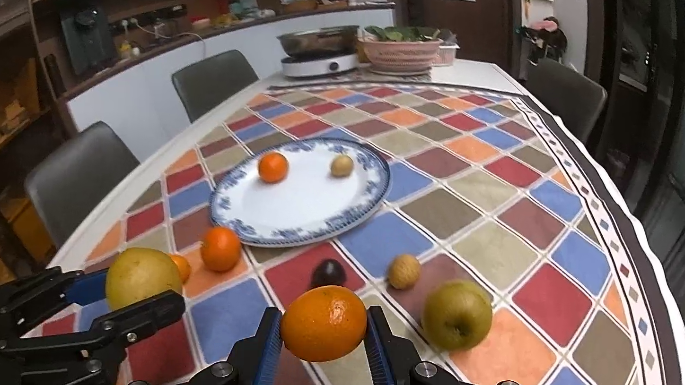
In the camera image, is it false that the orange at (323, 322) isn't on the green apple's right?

No.

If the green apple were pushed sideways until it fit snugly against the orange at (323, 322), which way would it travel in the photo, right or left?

Left.

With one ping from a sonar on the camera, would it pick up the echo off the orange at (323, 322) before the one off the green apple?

Yes.

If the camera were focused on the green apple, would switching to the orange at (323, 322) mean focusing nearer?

Yes.

